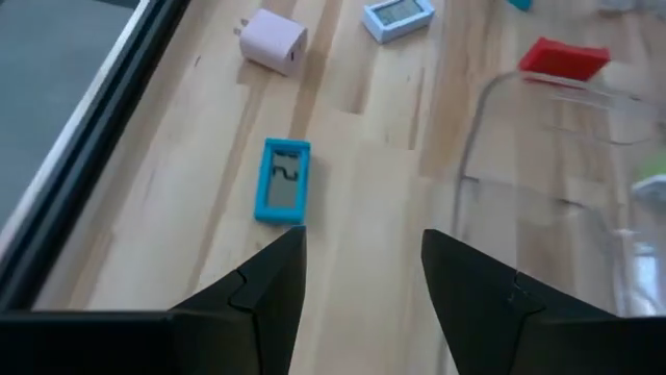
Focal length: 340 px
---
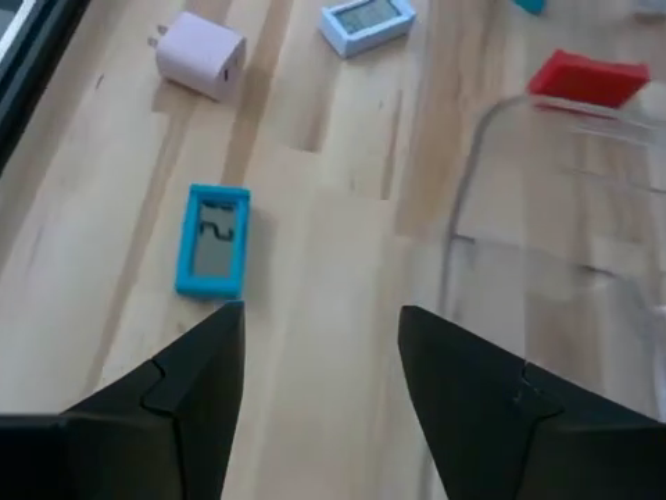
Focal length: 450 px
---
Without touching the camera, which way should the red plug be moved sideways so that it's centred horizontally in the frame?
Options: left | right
left
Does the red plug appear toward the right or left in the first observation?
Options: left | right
right
